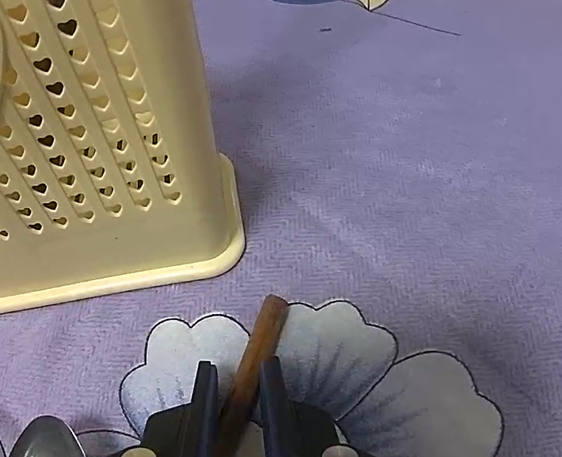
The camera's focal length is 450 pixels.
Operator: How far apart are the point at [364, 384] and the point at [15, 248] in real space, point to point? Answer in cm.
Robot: approx. 11.8 centimetres
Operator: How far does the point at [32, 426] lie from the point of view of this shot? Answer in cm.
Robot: approx. 10.3 centimetres
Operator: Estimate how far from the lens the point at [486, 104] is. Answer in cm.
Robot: approx. 20.1 centimetres
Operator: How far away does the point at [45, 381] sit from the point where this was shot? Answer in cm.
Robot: approx. 13.0 centimetres
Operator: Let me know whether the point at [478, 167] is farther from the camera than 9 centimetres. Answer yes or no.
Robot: yes
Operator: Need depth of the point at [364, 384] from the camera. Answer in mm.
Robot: approx. 124 millimetres
